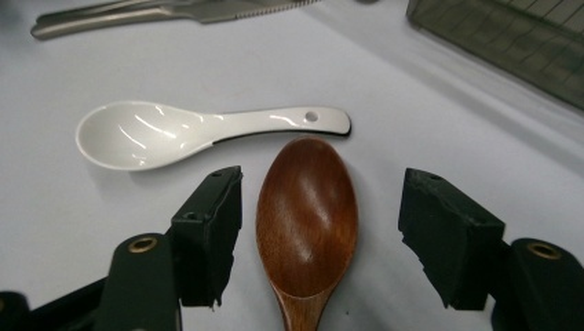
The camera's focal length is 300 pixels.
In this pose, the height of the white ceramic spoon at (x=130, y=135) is 2.2 cm.
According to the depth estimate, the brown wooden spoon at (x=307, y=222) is 12.2 cm from the camera.
